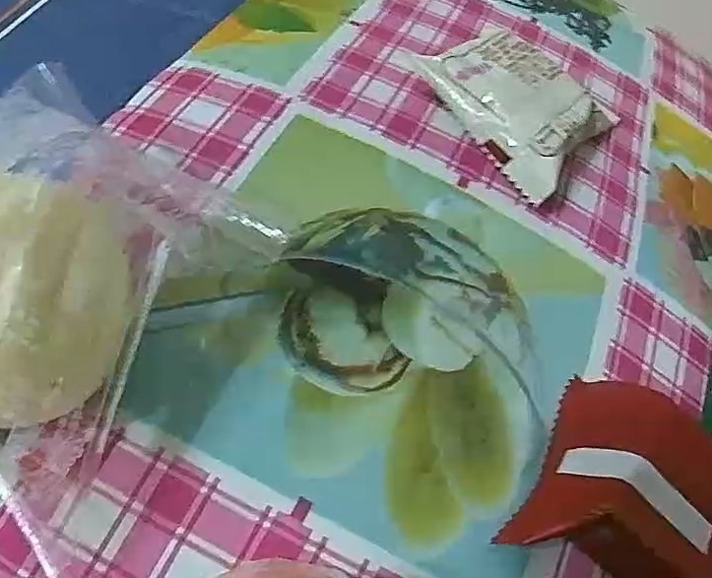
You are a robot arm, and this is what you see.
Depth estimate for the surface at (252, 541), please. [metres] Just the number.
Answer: 0.121
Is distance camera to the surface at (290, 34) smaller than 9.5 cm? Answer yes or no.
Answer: No
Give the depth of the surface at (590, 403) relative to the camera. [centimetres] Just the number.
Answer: 15.2
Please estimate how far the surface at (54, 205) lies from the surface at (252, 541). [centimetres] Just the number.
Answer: 8.2
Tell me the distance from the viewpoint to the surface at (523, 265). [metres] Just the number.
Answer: 0.185
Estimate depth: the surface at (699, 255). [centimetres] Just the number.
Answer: 21.3
